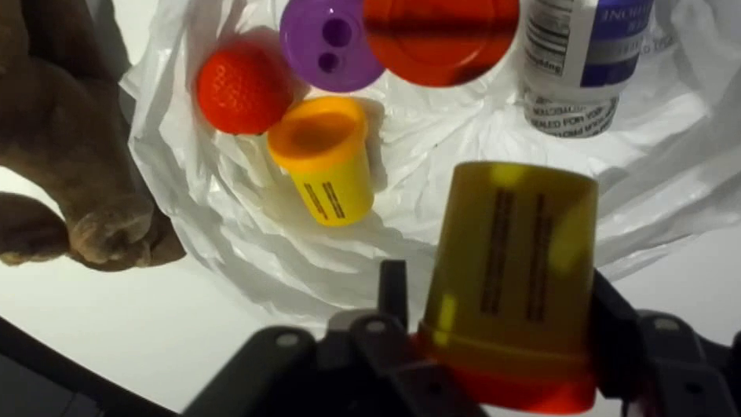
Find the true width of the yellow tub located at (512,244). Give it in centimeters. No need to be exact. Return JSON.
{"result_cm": 4}
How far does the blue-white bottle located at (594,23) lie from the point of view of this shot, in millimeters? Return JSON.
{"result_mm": 216}
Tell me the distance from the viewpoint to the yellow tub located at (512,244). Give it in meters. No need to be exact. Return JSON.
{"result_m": 0.14}
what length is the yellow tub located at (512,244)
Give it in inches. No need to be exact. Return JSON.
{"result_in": 2}
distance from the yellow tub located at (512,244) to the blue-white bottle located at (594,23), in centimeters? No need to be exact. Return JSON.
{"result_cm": 12}
